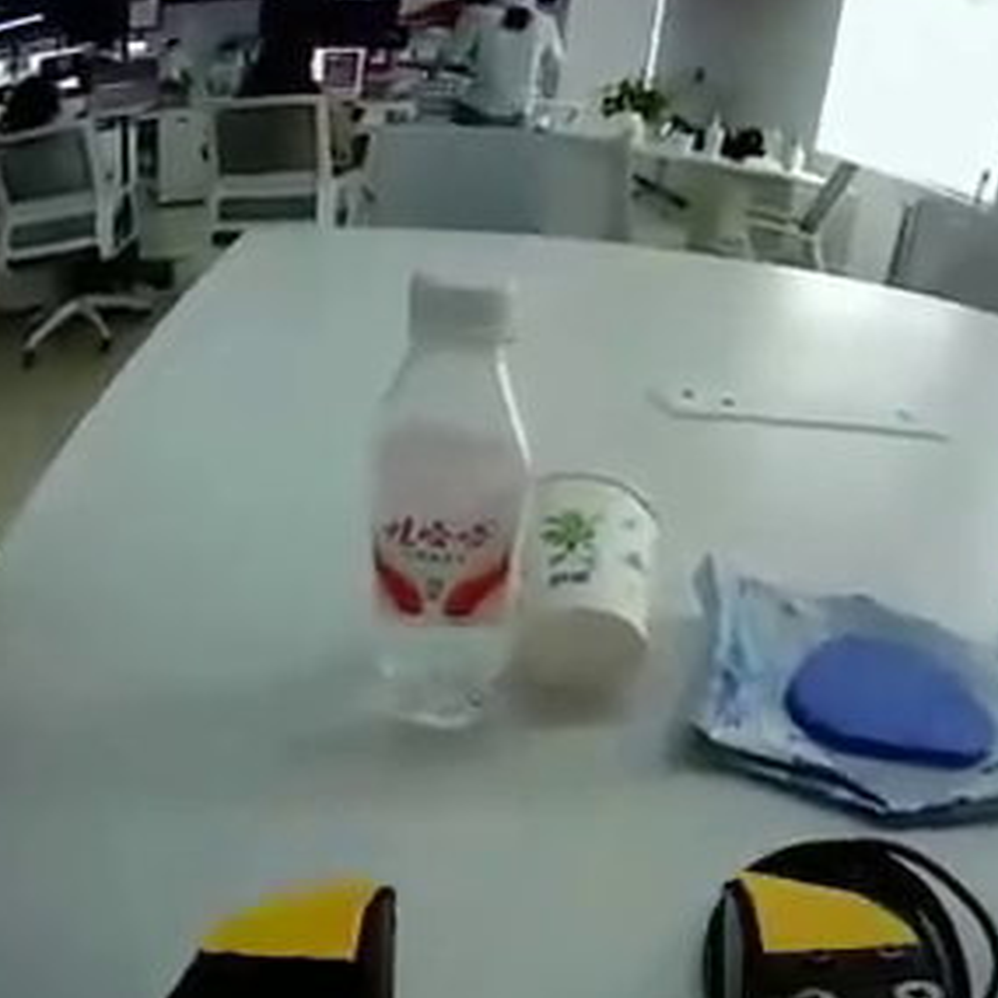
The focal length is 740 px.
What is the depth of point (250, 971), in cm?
8.0
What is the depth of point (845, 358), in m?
0.763
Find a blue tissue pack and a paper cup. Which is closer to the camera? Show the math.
Blue tissue pack: pixel (768, 625), depth: about 35.2 cm
Paper cup: pixel (590, 551), depth: about 30.5 cm
Depths: 30.5 < 35.2
Closer: paper cup
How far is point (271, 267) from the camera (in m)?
0.793
